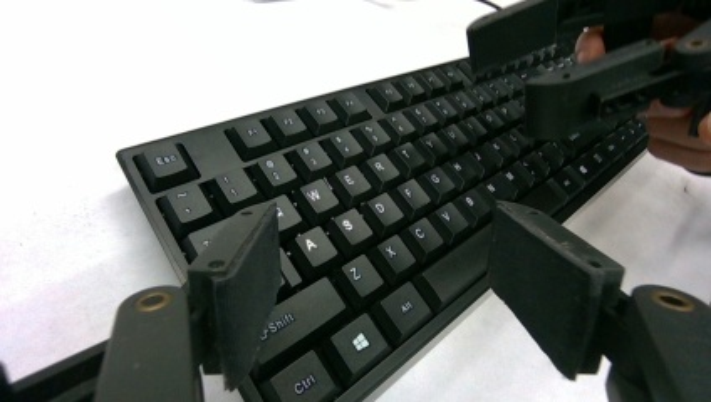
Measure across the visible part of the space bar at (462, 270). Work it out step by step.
Physical size ≈ 1.6 cm
Edges: (450, 254), (471, 283)
Size in the image = √((471 - 450)² + (283 - 254)²) = 36 px
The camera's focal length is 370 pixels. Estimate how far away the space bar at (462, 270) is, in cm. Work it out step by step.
Distance = focal length × physical size / size in the image = 370 × 1.6 / 36 = 16.4 cm
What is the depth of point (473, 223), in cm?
17.9
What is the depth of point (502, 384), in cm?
15.7
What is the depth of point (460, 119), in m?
0.223
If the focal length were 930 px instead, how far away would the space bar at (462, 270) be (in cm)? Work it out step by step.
Distance = focal length × physical size / size in the image = 930 × 1.6 / 36 = 41.3 cm
